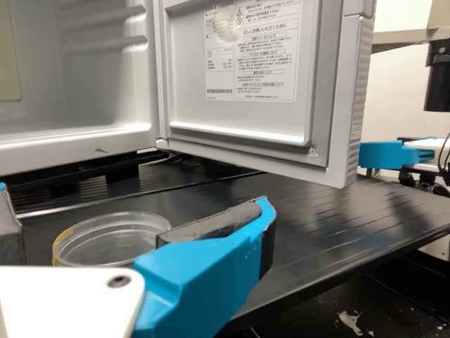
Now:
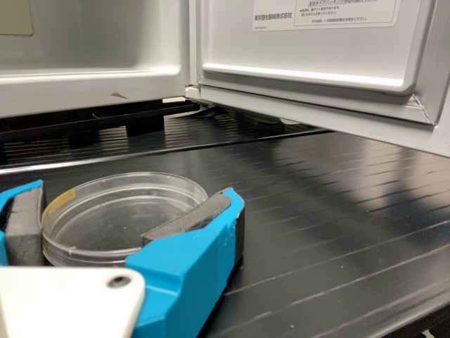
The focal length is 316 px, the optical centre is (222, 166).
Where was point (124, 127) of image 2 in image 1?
[103, 176]
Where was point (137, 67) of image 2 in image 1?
[114, 125]
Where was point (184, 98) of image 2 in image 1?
[155, 148]
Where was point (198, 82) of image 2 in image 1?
[167, 135]
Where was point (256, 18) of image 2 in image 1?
[208, 91]
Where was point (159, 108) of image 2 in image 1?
[134, 158]
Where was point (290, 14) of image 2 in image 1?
[231, 90]
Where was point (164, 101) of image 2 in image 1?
[138, 152]
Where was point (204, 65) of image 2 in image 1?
[170, 123]
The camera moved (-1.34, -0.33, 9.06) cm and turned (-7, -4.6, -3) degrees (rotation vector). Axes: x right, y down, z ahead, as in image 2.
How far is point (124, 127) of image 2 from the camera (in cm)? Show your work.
In image 1: (103, 176)
Lens distortion: small
Without the rotation = (103, 176) rotated by (7, 4.6, 3) degrees = (131, 132)
Parallax in x = 131 - 124 = 7 px, too small to triangulate
Depth: about 42.7 cm
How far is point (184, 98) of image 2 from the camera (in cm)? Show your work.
In image 1: (155, 148)
Lens distortion: small
Without the rotation = (155, 148) rotated by (7, 4.6, 3) degrees = (182, 106)
Parallax in y = 106 - 98 = 8 px, too small to triangulate
Depth: about 46.8 cm
